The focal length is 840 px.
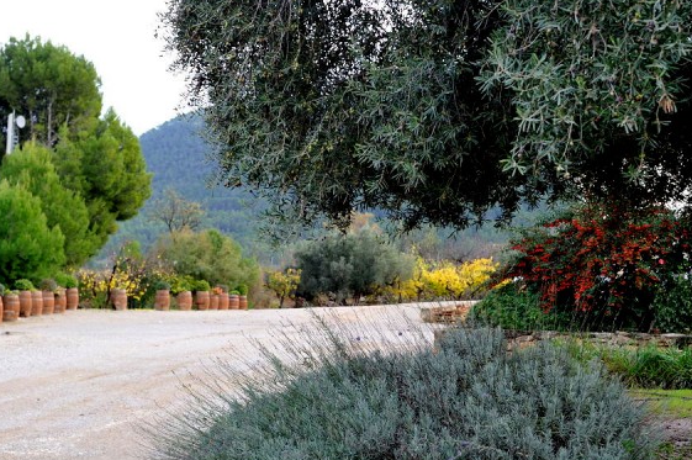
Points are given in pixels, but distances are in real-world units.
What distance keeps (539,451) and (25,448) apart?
471cm

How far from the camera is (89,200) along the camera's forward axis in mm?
27740

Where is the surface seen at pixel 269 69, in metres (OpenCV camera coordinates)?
(-0.47, -0.98, 5.13)

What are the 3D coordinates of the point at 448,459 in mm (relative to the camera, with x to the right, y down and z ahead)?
(462, 1038, 3819)

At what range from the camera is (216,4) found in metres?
5.30

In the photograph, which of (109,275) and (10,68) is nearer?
(109,275)

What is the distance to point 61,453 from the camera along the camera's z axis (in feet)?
22.1

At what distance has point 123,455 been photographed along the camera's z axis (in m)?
6.71

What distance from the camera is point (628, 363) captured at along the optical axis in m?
9.63

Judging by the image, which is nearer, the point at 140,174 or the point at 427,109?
the point at 427,109

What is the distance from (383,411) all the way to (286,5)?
2.54m

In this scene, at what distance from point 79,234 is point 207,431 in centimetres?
2101

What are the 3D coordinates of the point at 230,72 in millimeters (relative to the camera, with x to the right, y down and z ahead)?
(-750, -1021, 5389)

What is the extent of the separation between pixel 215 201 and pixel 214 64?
5085 centimetres

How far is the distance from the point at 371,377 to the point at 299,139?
5.22ft

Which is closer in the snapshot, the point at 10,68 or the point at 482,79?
the point at 482,79

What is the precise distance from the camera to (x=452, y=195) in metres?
5.37

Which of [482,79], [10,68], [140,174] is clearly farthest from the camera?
[10,68]

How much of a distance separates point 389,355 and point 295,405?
0.70 m

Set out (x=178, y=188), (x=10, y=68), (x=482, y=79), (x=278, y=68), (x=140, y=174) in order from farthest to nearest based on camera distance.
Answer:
(x=178, y=188) → (x=10, y=68) → (x=140, y=174) → (x=278, y=68) → (x=482, y=79)

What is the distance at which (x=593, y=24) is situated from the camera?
364 cm

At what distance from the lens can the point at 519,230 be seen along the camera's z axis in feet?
41.2

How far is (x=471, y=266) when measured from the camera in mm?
24748
